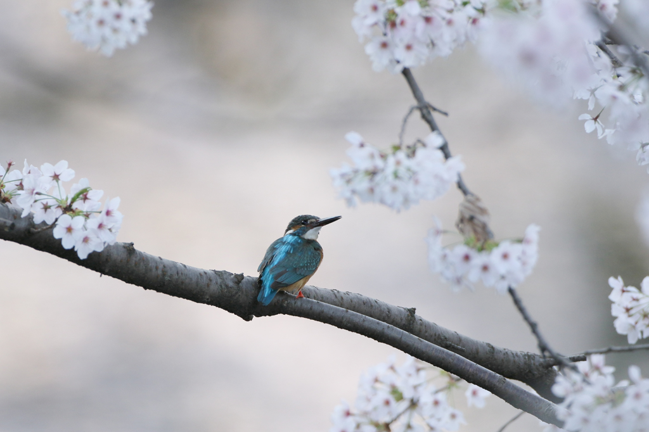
Going by actual dimensions, which is the bigger object here, the white cherry blossom cluster seen at (404, 401) or the blossom cluster on branch seen at (397, 173)?
Answer:
The white cherry blossom cluster
Tell me: the white cherry blossom cluster seen at (404, 401) or the blossom cluster on branch seen at (397, 173), which is nearer the camera?
Answer:
The blossom cluster on branch
